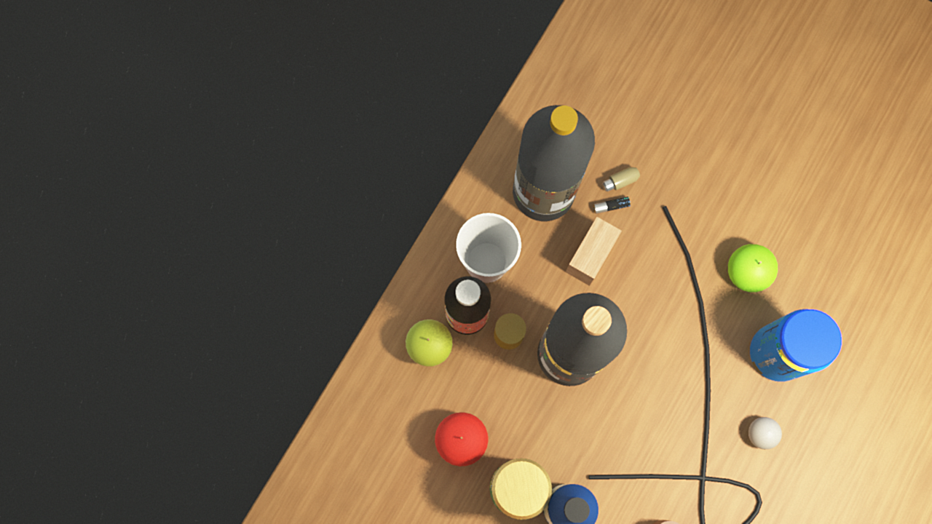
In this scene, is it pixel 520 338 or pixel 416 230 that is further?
pixel 416 230

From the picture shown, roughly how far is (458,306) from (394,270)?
91.6 cm

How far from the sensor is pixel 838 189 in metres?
1.54

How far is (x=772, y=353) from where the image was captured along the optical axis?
138.4cm

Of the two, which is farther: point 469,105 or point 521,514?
point 469,105

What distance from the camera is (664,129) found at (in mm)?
1555

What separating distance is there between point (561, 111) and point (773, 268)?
419mm

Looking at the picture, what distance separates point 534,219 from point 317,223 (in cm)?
85.9

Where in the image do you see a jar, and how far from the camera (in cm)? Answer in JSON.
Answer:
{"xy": [796, 345], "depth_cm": 134.3}

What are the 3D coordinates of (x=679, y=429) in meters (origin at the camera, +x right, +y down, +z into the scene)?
(0.287, 0.226, 1.470)

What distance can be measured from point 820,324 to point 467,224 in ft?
1.50

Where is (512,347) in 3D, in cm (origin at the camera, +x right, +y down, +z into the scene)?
(6.2, 11.5, 147.1)

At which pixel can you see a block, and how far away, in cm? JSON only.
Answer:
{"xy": [593, 251], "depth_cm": 146.2}

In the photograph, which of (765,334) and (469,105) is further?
(469,105)

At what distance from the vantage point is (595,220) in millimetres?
1471

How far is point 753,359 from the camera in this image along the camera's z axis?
4.823ft

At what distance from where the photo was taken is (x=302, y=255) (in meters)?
2.27

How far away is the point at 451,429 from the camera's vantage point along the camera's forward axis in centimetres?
140.8

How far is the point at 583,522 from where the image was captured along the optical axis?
1331 millimetres
